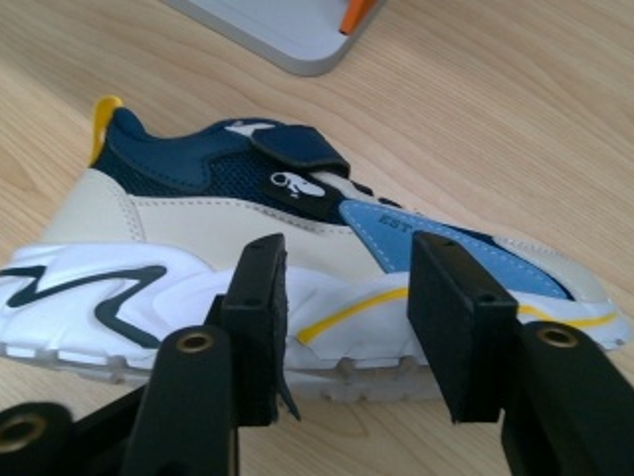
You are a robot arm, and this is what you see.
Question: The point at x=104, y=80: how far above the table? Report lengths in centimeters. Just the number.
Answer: 0.0

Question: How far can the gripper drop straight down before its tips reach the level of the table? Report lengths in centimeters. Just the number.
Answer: 9.4

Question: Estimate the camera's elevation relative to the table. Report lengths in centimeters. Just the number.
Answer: 20.1

